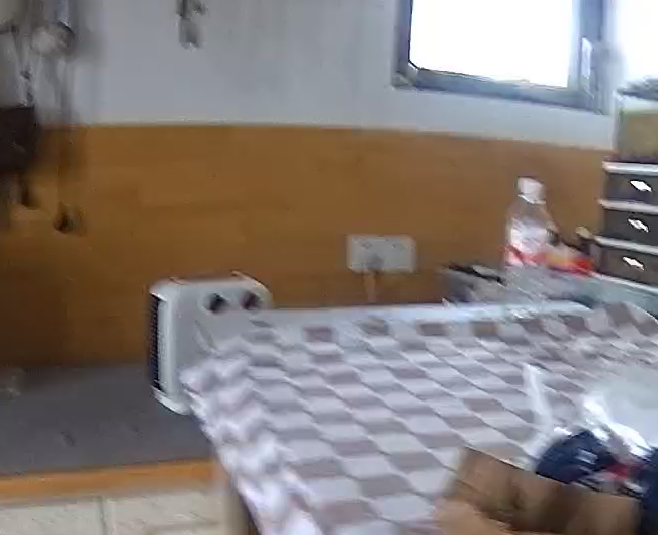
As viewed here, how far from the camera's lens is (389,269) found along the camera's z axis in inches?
73.47

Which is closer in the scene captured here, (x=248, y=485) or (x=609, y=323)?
(x=248, y=485)

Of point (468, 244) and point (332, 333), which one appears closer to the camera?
point (332, 333)

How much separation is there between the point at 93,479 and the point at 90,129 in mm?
833

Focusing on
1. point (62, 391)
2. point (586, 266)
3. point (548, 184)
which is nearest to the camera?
point (62, 391)

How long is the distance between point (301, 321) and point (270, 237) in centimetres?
78.8

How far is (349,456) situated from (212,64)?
1.329 meters

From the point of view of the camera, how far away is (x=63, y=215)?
1629mm

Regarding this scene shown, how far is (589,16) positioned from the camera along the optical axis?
6.726ft

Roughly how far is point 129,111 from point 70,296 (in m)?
0.431

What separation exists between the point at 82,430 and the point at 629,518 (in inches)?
42.16

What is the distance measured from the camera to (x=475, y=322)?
100.1 centimetres

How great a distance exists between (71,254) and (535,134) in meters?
1.217

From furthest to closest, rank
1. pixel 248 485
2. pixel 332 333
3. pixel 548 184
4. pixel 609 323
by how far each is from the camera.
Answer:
pixel 548 184 → pixel 609 323 → pixel 332 333 → pixel 248 485

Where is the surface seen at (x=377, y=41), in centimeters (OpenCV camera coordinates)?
(10.4, -56.1, 181.7)

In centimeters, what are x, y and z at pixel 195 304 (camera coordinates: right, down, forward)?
(-24.1, 6.2, 134.6)

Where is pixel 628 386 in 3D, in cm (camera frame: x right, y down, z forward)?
(21.9, 8.5, 51.9)

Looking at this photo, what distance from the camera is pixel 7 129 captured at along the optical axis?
1.519 meters

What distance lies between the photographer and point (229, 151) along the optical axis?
1.734 m

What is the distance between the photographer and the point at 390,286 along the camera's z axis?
73.56 inches

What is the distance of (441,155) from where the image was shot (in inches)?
74.30

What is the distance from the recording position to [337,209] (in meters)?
1.821
